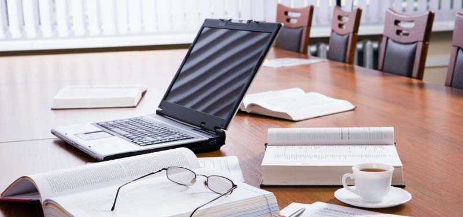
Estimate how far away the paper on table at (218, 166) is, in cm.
156.5
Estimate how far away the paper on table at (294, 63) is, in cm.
324.9
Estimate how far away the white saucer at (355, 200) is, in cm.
137.5
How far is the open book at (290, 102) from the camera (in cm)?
204.5
